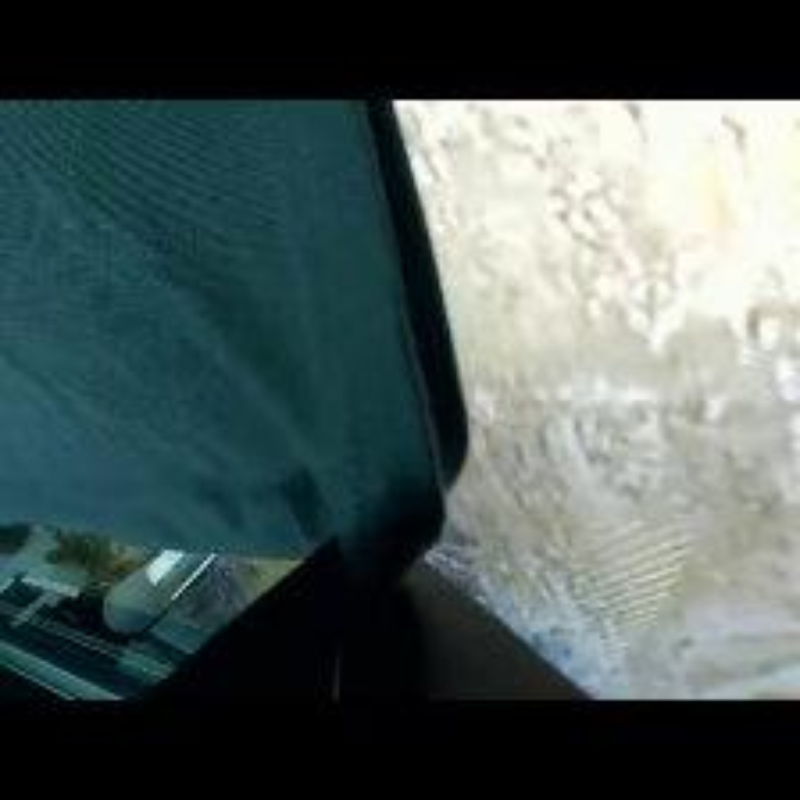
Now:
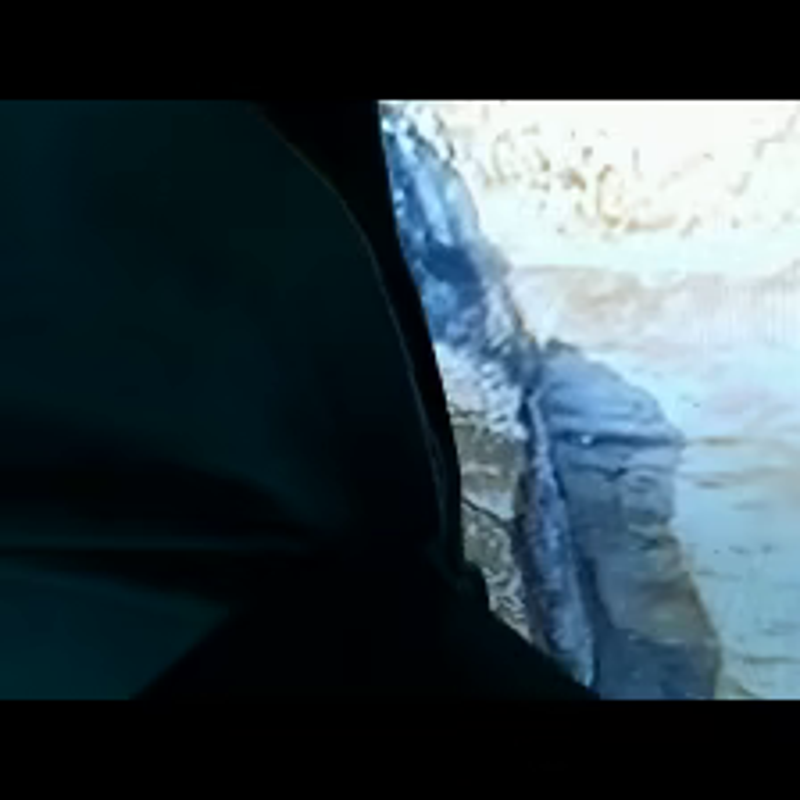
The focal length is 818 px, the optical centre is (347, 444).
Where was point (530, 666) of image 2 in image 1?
on the gripper
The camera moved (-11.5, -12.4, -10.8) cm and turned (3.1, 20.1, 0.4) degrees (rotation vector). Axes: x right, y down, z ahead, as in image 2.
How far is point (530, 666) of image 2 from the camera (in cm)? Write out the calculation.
In image 1: it moves with the camera, so can't triangulate
Depth ≈ 12.9 cm
